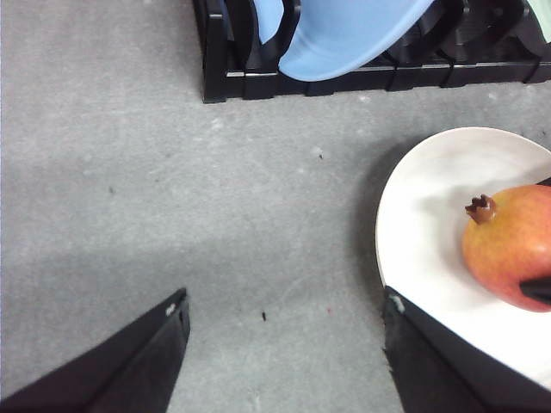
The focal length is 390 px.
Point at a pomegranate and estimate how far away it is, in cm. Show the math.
Position in the image: (512, 249)
Endpoints: (506, 189), (506, 301)
Span in the image = 301 − 189 = 112 px
Physical span ≈ 6.9 cm
Depth = focal length × physical span / span in the image = 390 × 6.9 / 112 = 24.0 cm
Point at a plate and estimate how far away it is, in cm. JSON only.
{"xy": [413, 216], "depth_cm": 29.0}
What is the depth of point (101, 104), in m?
0.27
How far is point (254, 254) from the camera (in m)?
0.26
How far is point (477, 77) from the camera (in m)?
0.35
